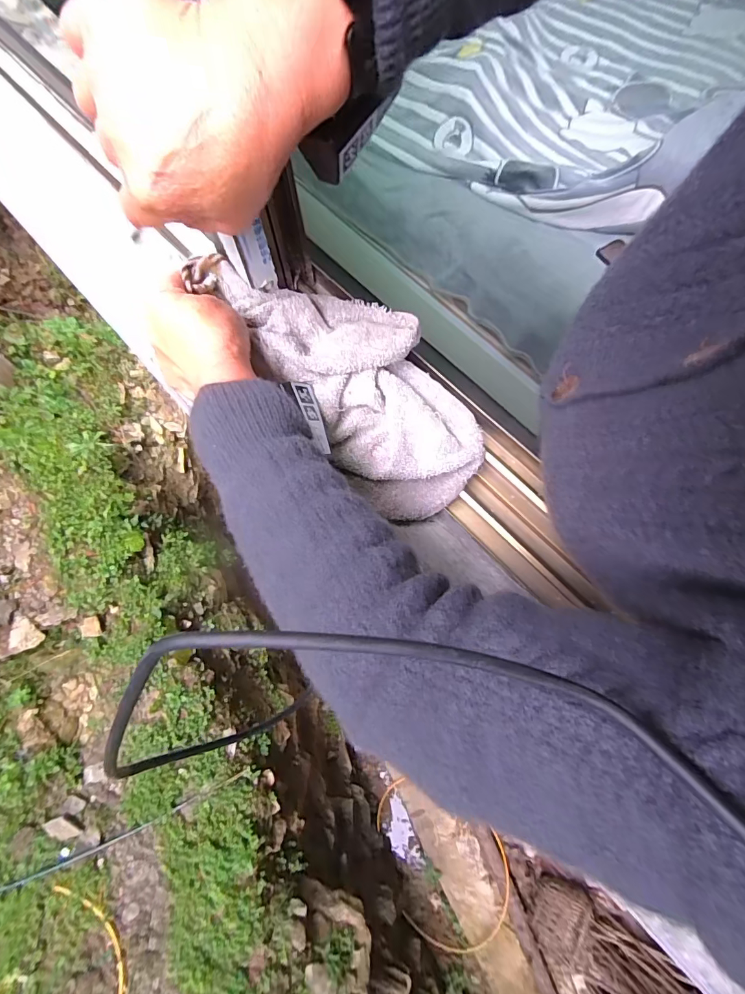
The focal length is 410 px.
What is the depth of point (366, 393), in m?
0.301
